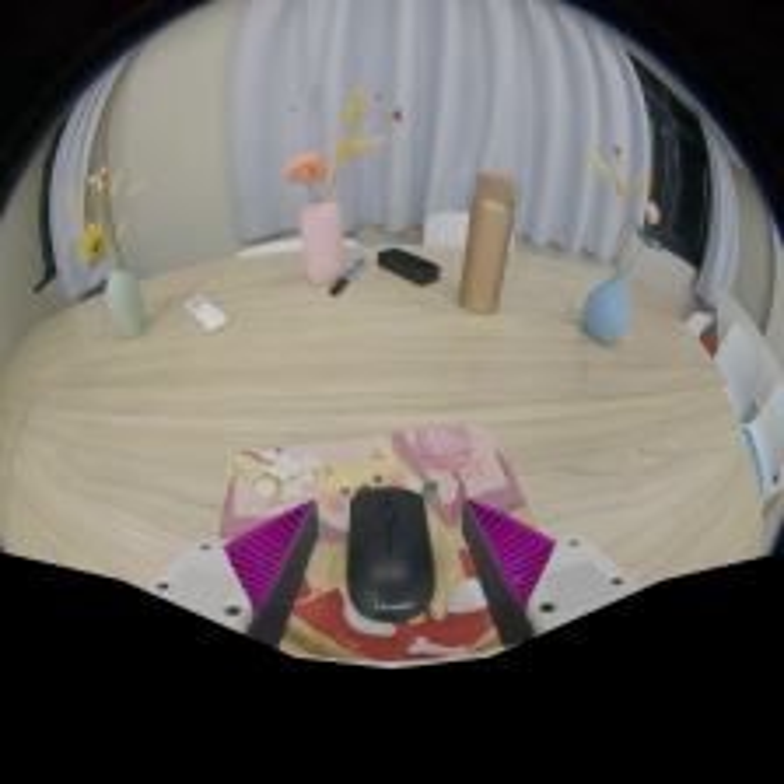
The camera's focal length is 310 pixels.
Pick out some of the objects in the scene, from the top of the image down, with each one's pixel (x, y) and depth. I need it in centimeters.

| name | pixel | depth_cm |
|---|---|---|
| orange flower | [309, 169] | 33.1 |
| brown bottle | [491, 211] | 33.8 |
| pink vase | [320, 222] | 41.4 |
| white chair | [439, 229] | 93.1 |
| black case | [418, 271] | 49.9 |
| white remote control | [201, 306] | 44.5 |
| blue vase | [607, 309] | 37.2 |
| black computer mouse | [390, 554] | 17.2 |

